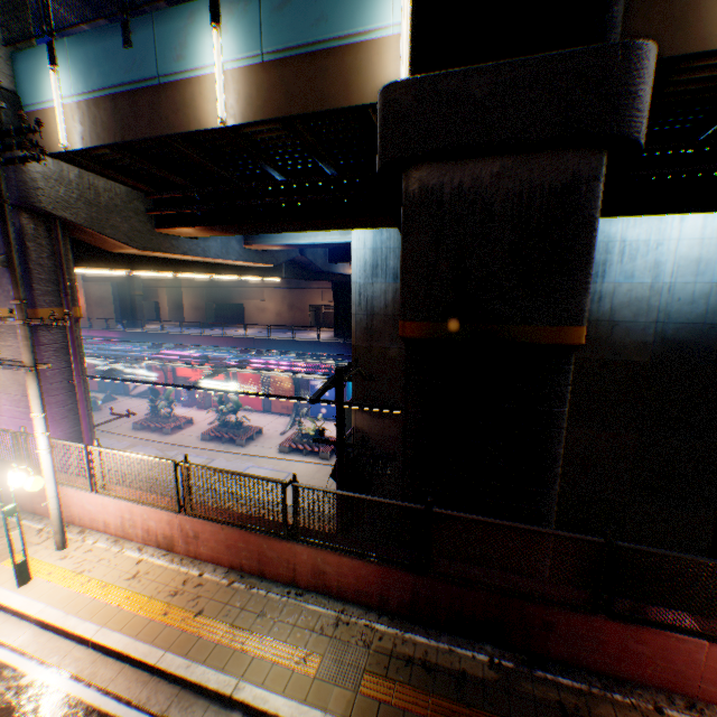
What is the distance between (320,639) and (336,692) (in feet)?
2.83

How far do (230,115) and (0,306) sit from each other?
29.3 feet

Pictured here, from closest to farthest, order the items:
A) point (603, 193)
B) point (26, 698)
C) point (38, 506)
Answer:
point (26, 698) → point (603, 193) → point (38, 506)

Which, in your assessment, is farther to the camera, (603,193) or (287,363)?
(287,363)

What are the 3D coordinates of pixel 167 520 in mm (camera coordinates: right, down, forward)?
(-4113, 3485, 7719)

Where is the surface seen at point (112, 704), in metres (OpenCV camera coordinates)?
(-3.57, 5.01, 5.20)

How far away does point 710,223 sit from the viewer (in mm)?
12656

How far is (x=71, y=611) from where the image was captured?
254 inches

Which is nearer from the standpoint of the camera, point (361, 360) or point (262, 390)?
point (361, 360)

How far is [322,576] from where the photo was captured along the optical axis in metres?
6.71

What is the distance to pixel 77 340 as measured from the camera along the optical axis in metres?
11.3

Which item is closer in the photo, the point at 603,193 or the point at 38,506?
the point at 603,193

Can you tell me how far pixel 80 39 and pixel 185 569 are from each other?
1281cm

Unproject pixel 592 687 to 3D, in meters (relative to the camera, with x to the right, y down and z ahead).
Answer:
(3.42, 4.82, 5.25)

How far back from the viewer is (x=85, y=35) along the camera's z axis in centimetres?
883

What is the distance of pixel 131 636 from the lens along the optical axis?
5980 millimetres

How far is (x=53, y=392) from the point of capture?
1102cm

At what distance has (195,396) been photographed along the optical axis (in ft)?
118

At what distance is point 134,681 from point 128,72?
40.8ft

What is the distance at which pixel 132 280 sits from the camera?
4850 cm

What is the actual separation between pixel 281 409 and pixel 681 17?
3216cm

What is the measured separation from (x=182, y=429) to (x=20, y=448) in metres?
22.7

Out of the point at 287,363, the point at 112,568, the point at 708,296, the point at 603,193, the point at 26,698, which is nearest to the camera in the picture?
the point at 26,698
